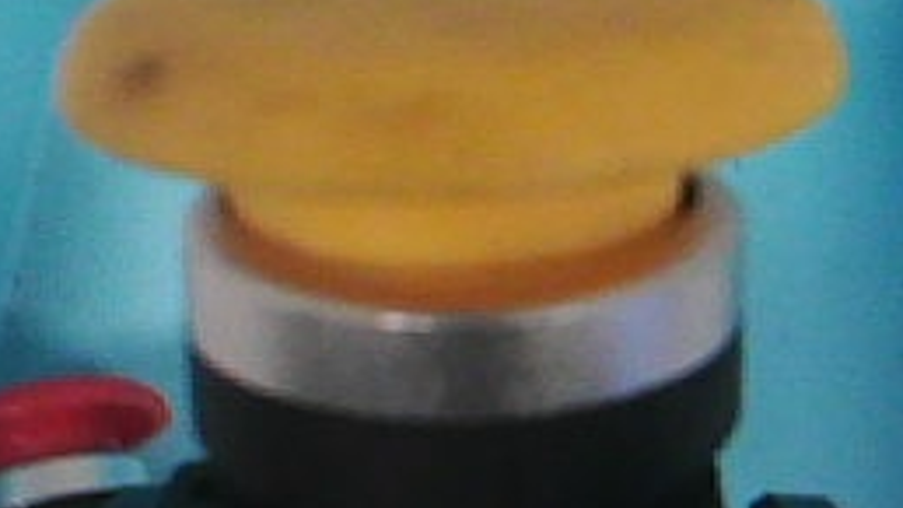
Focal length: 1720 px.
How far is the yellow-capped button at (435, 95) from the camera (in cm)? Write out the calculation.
Real size ≈ 4.2 cm
Endpoints: (72, 116), (844, 73)
Size in pixels = √((844 - 72)² + (116 - 73)²) = 773 px
Depth = focal length · real size / size in pixels = 1720 · 4.2 / 773 = 9.3 cm
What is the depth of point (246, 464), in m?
0.096
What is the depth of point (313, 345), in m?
0.090
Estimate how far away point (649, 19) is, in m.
0.093
